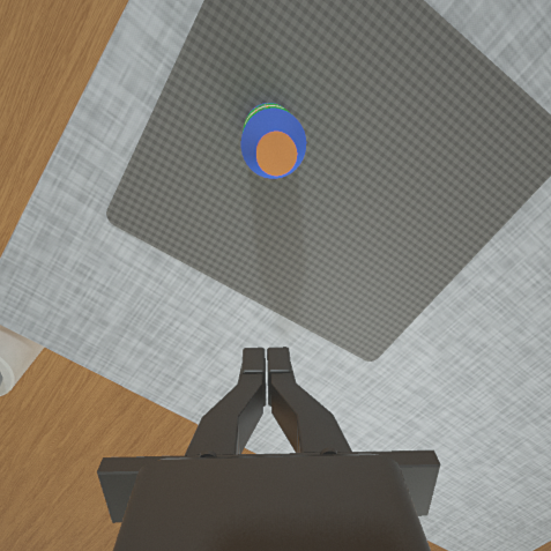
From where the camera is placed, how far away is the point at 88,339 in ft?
1.80

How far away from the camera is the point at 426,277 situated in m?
0.53

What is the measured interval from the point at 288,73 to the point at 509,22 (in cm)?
22.5

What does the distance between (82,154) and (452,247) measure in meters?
0.46

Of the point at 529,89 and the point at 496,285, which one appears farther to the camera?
the point at 496,285

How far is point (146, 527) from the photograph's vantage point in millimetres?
85

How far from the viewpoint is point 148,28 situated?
0.40 metres

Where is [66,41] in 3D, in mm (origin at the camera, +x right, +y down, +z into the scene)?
(-537, -601, 1024)

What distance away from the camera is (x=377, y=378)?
0.60 m

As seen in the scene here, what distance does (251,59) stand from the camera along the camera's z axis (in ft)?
1.34

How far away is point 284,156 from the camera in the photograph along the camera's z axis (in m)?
0.29

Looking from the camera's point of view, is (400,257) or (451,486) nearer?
(400,257)

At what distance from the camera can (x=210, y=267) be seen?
1.665 feet

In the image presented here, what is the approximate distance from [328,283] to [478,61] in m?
0.29

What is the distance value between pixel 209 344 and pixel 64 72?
929 millimetres

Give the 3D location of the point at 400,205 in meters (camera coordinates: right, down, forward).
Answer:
(0.150, -0.084, 0.484)

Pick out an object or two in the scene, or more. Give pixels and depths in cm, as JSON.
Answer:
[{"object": "bottle", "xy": [273, 144], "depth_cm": 29.0}]

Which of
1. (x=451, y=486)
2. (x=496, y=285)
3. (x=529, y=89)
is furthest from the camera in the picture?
(x=451, y=486)
